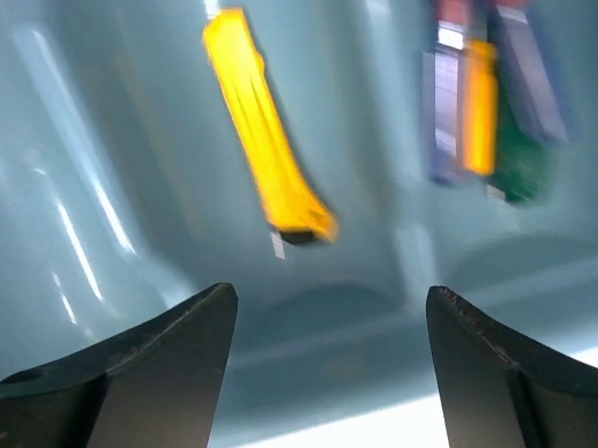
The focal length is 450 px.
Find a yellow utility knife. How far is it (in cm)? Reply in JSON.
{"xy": [297, 213], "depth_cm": 24.0}
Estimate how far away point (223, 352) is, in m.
0.137
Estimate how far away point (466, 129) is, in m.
0.232
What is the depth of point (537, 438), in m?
0.065
